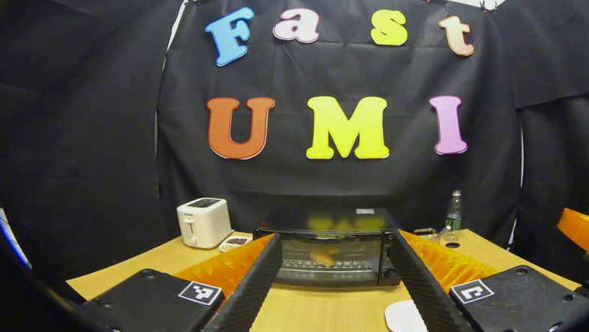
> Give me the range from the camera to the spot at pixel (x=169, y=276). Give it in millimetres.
87 millimeters
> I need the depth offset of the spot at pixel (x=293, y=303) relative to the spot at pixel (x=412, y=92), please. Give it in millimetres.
-440 millimeters
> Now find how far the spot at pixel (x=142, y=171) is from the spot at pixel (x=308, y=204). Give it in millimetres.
802 millimeters
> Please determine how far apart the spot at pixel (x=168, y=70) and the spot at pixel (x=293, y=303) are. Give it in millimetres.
1269 millimeters
